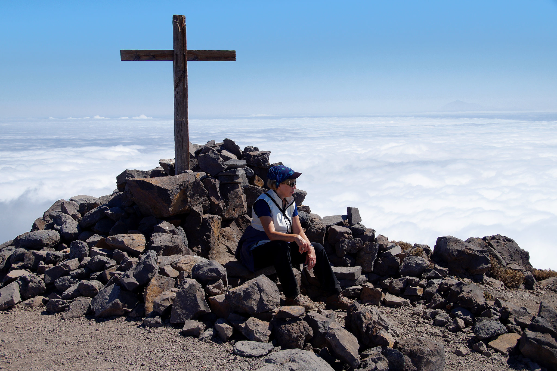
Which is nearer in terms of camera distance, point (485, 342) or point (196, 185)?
point (485, 342)

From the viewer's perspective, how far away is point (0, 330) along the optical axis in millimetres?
4680

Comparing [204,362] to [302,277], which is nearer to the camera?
[204,362]

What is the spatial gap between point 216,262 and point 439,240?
5.37 m

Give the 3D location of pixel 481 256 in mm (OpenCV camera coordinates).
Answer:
(4190, 1456, 7465)

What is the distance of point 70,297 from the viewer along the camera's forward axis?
5.22 metres

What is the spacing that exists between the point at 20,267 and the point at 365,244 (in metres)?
6.25

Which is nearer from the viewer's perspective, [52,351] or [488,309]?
[52,351]

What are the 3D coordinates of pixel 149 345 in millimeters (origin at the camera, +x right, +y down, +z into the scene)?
(-1462, 1806, 4090)

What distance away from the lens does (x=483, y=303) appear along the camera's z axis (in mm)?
5484

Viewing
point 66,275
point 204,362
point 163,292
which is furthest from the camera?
point 66,275

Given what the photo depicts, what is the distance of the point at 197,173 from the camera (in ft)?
23.9

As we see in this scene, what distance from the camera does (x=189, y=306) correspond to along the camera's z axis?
14.5 ft

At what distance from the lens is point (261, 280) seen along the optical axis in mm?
4477

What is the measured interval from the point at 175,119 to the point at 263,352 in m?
5.04

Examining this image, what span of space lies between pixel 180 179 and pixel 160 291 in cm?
251

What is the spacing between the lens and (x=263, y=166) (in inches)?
335

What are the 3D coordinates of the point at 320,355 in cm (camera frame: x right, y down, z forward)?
(47, 191, 408)

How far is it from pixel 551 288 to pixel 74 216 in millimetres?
10125

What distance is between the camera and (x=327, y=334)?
4.08 m

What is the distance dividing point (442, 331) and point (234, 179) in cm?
466

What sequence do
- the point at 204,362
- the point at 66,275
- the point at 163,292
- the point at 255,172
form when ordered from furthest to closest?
the point at 255,172, the point at 66,275, the point at 163,292, the point at 204,362

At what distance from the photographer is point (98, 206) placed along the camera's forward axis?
25.8 feet
